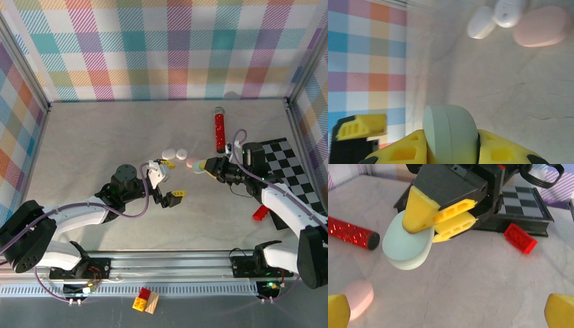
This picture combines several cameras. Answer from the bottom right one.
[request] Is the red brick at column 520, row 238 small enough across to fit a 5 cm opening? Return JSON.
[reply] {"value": true}
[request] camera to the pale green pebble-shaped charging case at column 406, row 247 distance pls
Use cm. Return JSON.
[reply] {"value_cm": 16.5}
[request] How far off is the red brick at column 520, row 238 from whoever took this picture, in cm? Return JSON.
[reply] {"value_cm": 39.6}
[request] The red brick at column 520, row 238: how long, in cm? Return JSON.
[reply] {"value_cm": 6.9}
